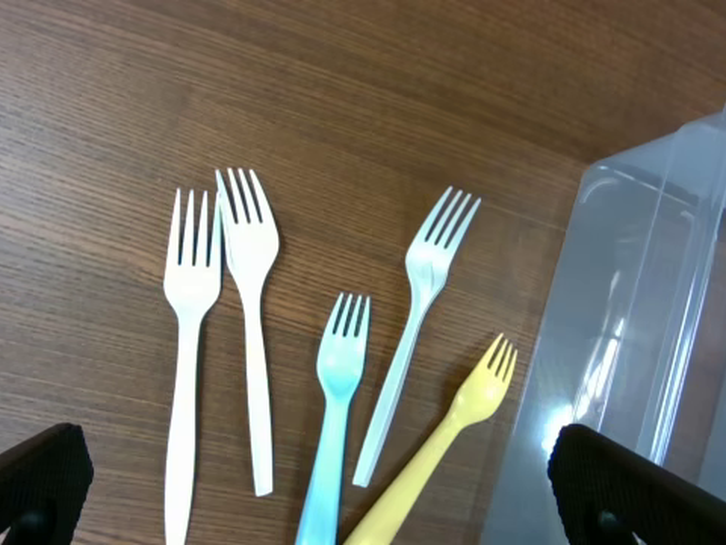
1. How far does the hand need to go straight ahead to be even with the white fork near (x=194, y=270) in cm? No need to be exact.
15
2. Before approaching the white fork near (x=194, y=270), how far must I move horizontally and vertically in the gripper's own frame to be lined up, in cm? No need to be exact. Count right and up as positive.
[-6, -3]
